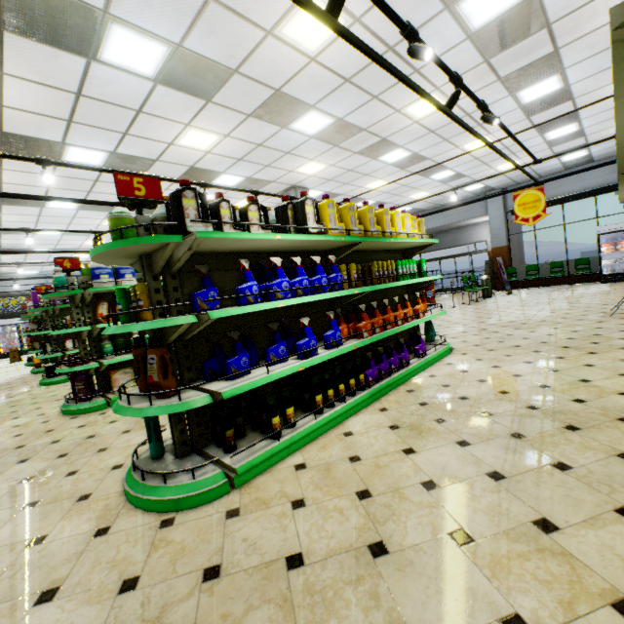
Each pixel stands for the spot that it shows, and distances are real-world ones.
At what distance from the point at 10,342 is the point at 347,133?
2347cm

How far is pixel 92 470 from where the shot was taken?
2.97 m

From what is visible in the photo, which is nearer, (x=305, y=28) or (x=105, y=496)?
(x=105, y=496)

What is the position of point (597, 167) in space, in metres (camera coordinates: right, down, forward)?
(5.34, -2.71, 5.84)

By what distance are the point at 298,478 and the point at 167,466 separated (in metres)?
1.09

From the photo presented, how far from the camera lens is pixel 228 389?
92.7 inches

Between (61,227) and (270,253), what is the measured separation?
40.0 feet

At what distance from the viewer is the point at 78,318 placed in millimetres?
5230

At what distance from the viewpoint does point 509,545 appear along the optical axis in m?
1.55

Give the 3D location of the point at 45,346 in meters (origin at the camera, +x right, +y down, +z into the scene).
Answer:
(-6.96, 0.90, 8.15)

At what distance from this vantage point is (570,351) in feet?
14.7

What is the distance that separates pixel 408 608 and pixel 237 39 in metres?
6.08

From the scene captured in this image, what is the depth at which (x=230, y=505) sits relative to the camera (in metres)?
2.17

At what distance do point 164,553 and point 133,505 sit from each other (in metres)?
0.69

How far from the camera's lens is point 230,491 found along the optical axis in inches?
91.1

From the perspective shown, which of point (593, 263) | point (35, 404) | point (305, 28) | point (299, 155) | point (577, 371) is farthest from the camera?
point (593, 263)

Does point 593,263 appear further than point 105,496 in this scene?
Yes

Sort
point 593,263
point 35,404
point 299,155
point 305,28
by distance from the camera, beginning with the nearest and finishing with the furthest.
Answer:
point 305,28 → point 35,404 → point 299,155 → point 593,263

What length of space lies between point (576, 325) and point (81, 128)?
33.3 ft

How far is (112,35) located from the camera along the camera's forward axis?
4020mm

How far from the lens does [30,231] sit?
6.10 metres

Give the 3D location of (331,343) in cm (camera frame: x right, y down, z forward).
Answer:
(21, 34, 332)

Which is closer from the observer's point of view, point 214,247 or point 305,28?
point 214,247
